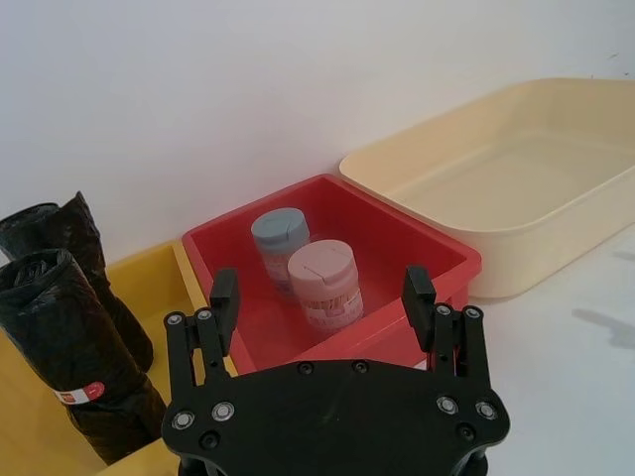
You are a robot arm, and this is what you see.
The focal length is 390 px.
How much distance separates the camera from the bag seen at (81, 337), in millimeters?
It's roughly 205 millimeters from the lens.

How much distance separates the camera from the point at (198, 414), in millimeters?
It's roughly 99 millimeters from the lens.

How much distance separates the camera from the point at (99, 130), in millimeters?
It's roughly 353 millimeters from the lens.

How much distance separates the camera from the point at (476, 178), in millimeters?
It's roughly 505 millimeters from the lens.

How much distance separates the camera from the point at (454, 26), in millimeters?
It's roughly 470 millimeters from the lens.

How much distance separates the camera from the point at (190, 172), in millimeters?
It's roughly 402 millimeters from the lens.

